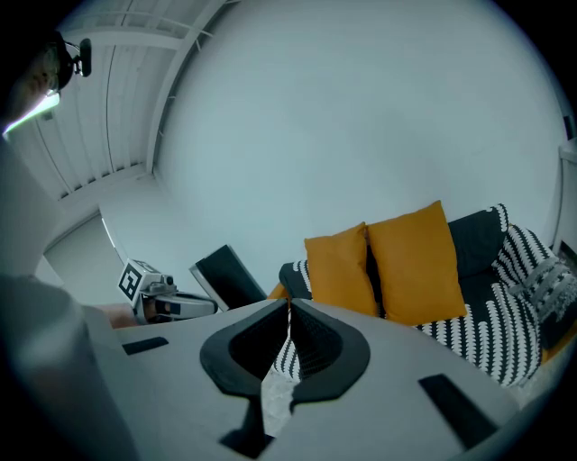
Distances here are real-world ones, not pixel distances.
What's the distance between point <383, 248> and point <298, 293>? I get 0.722 meters.
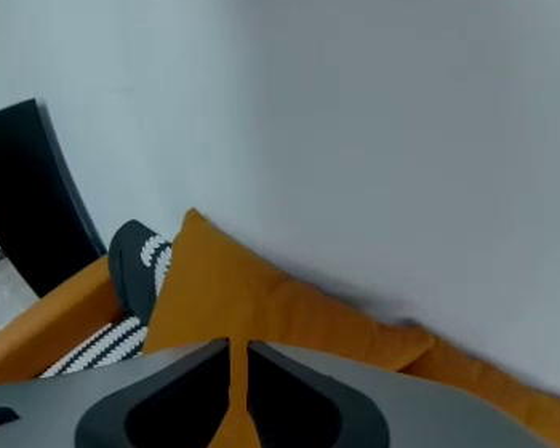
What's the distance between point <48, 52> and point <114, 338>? I get 0.884 meters.
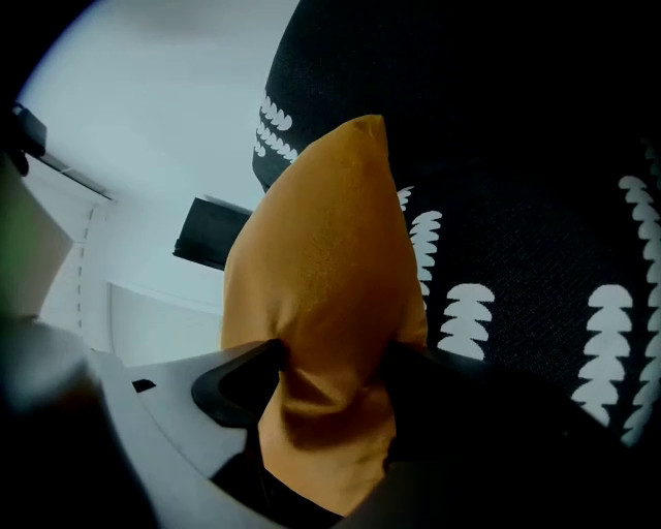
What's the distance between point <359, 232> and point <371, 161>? I get 0.047 meters.
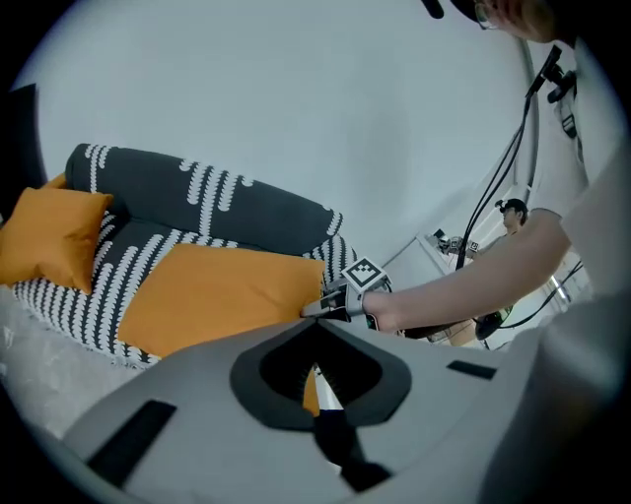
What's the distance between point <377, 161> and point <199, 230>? I get 0.894 meters.
